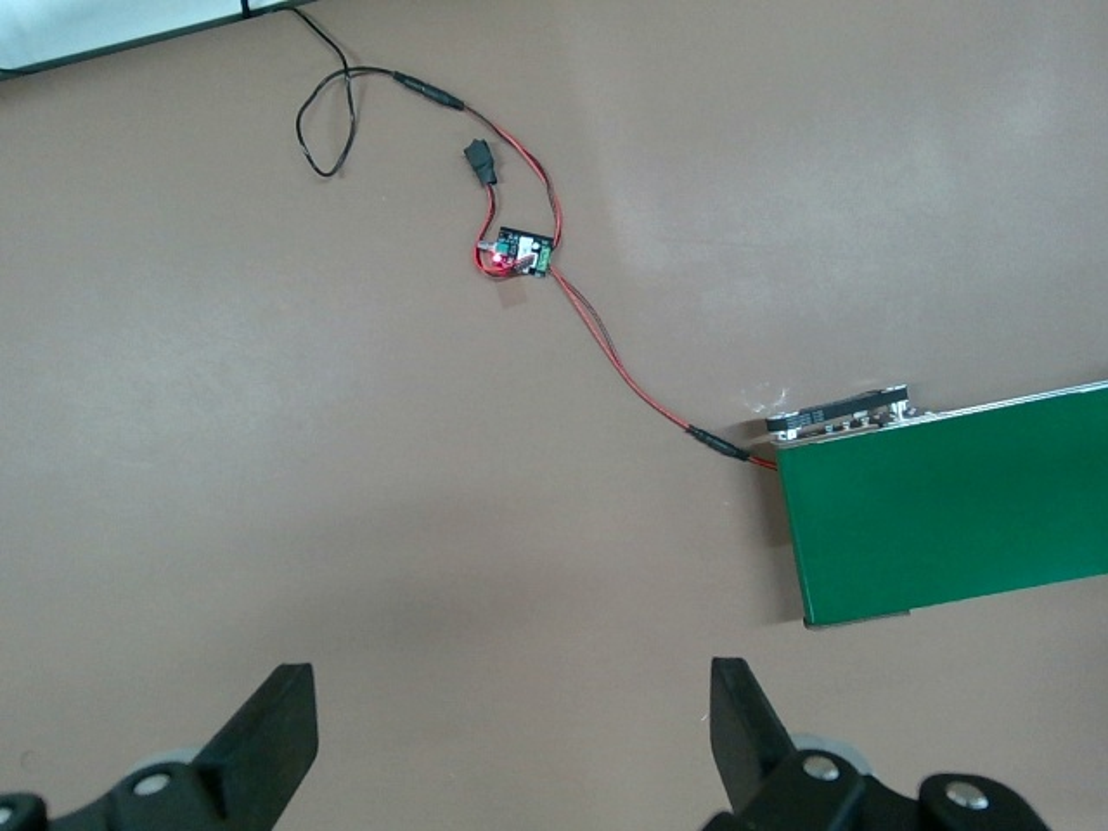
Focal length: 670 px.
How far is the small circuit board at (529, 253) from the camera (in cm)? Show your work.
True size ≈ 5.0 cm
Endpoints: (494, 246), (550, 258)
Apparent size = √((550 − 494)² + (258 − 246)²) = 57 px
Distance = focal length × true size / apparent size = 670 × 5.0 / 57 = 58.8 cm
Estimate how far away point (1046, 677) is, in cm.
60.6
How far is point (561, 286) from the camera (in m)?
0.600
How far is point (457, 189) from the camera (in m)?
0.597
